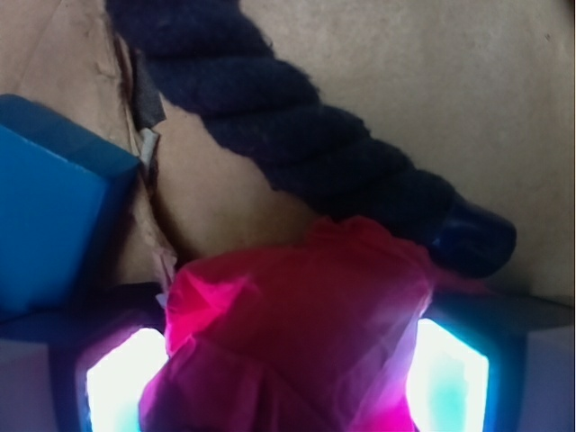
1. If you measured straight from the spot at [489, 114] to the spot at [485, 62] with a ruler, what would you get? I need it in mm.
approx 13mm
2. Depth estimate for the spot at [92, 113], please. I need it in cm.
The depth is 8.0cm.
